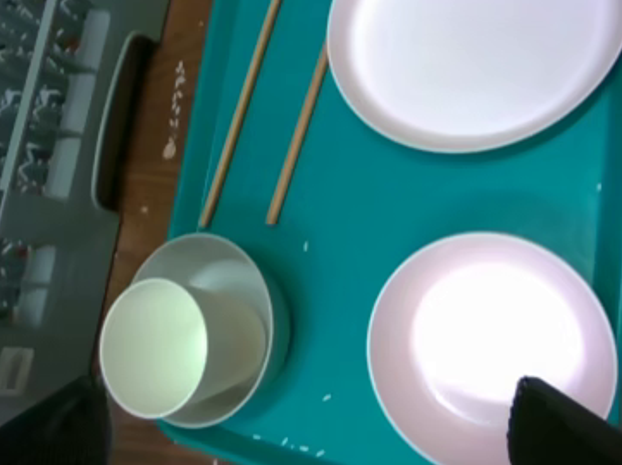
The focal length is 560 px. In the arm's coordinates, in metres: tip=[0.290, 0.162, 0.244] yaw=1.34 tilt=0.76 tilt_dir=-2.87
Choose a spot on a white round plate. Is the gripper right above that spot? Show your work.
White round plate: pixel (490, 317)
Where the gripper would land: (490, 351)
Offset right in the image ≈ 0.002 m
Offset up in the image ≈ 0.018 m
Image right, in the arm's axes = (cos(yaw), sin(yaw)) = (cos(1.34), sin(1.34)) = (0.229, 0.973)
Image up, in the arm's axes = (-sin(yaw), cos(yaw)) = (-0.973, 0.229)
Move = offset right · image right + offset up · image up = 0.002 · (0.229, 0.973) + 0.018 · (-0.973, 0.229) = (-0.017, 0.006) m
New position = tip + move = (0.290, 0.162) + (-0.017, 0.006) = (0.273, 0.168) m
Length of the move = √((-0.017)² + 0.006²) = 0.018 m
Lined up (within 0.02 m)? 0.018 < 0.02, so yes
